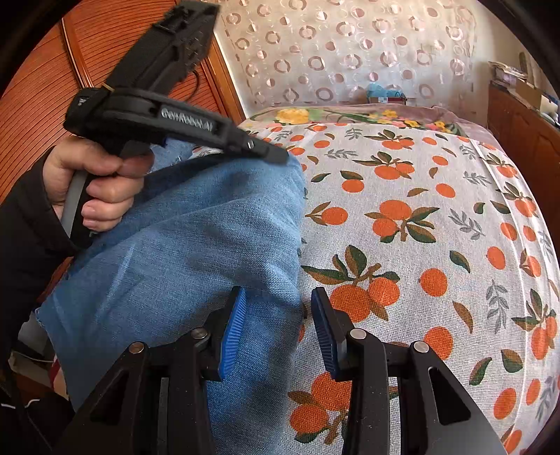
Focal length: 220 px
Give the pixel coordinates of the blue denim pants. [192, 238]
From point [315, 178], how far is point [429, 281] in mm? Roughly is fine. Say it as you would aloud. One hundred forty-three millimetres
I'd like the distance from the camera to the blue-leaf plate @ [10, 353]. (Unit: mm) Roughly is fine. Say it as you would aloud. No blue-leaf plate in view
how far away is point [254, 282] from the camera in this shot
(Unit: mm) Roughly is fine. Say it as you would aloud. One hundred sixteen millimetres
